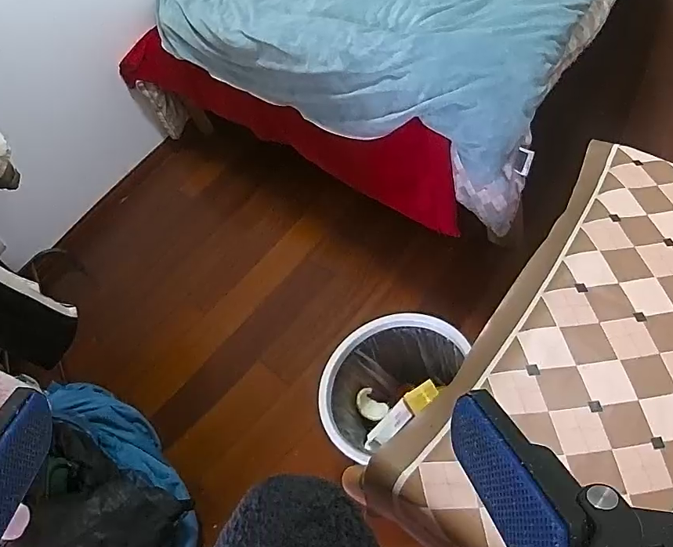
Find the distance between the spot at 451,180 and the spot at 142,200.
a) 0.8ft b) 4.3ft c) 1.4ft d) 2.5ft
b
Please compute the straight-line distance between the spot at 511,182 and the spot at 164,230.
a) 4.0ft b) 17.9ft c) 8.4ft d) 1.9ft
a
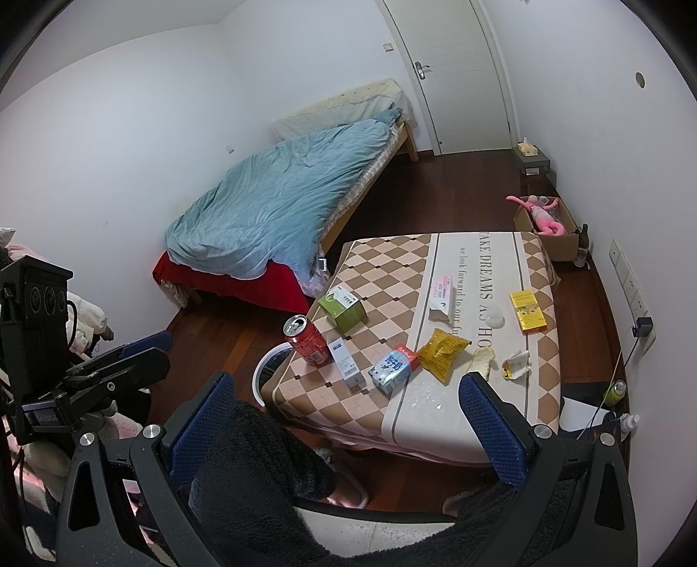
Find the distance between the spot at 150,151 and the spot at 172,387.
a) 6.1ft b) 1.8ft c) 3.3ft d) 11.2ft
a
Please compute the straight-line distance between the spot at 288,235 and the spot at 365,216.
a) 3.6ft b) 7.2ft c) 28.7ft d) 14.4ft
a
